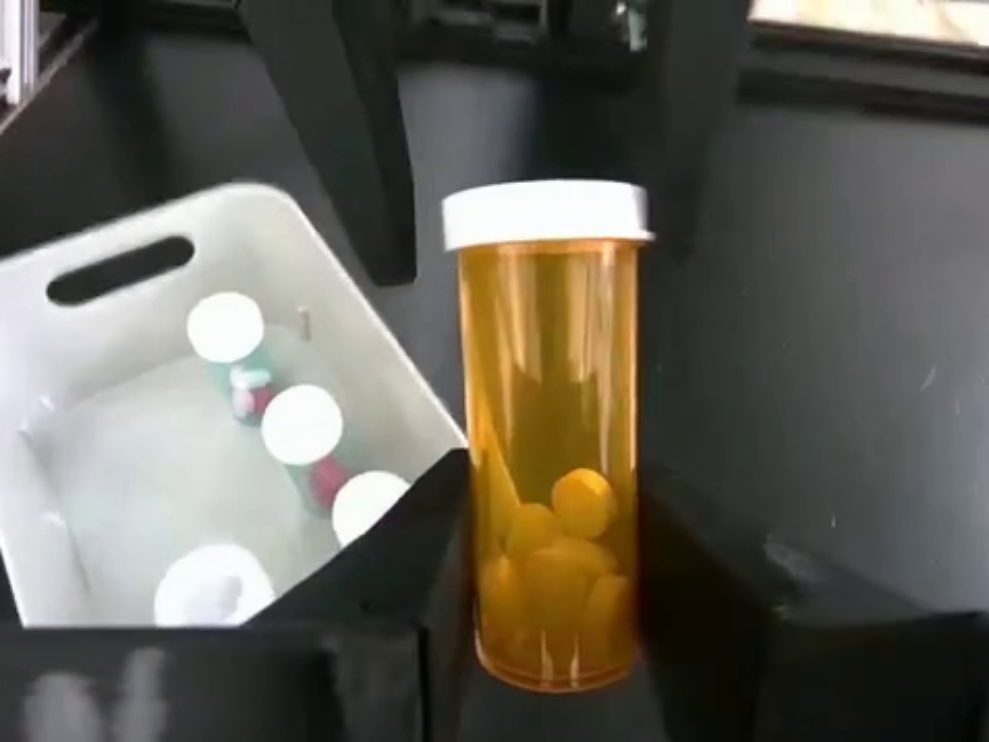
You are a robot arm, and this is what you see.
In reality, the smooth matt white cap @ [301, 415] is 0.028 meters wide.
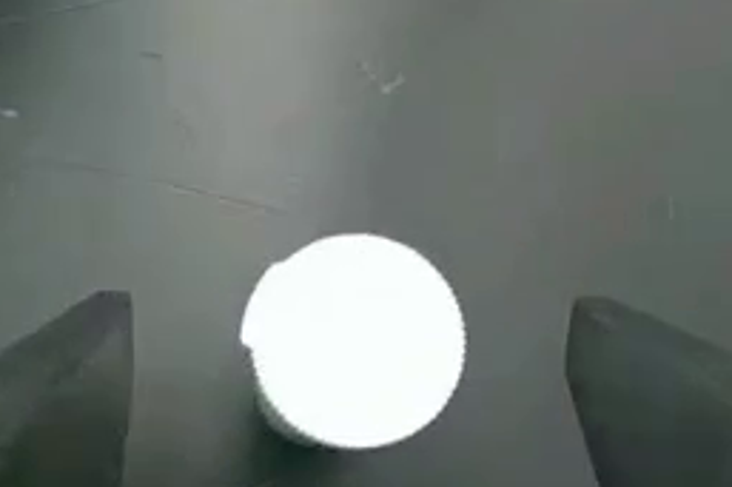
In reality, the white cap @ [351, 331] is 0.027 meters wide.
